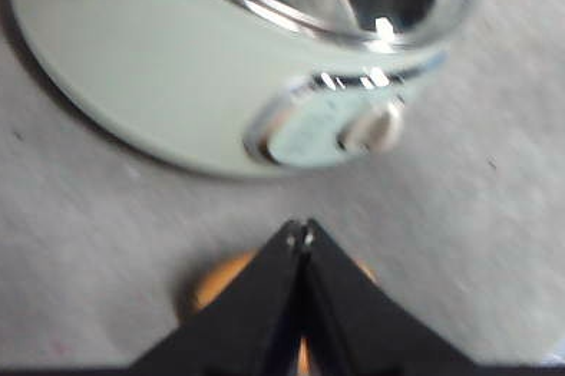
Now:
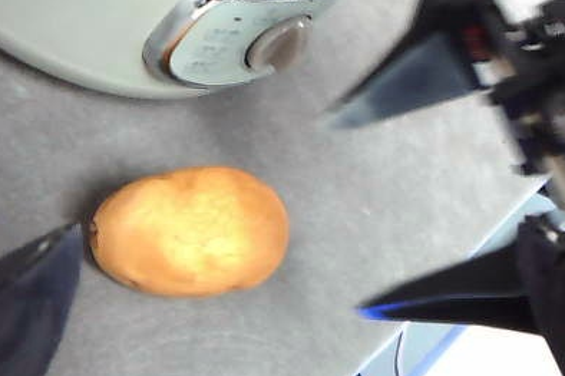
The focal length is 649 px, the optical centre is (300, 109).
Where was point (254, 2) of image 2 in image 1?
[347, 89]
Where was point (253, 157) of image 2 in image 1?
[346, 234]
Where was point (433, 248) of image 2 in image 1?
[537, 331]
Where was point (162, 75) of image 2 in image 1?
[262, 158]
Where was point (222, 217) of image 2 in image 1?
hidden
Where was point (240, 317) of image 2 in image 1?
out of view
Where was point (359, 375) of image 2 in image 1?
out of view
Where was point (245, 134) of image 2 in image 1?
[339, 211]
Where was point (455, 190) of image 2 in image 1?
[558, 267]
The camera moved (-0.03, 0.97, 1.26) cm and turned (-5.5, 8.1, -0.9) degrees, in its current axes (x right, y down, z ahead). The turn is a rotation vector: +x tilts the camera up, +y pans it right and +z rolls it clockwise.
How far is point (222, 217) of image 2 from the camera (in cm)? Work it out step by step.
In image 1: hidden, so can't triangulate
Depth by eye ~ 29.5 cm
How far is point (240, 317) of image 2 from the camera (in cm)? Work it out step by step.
In image 1: out of view, so can't triangulate
Depth by eye ~ 33.4 cm
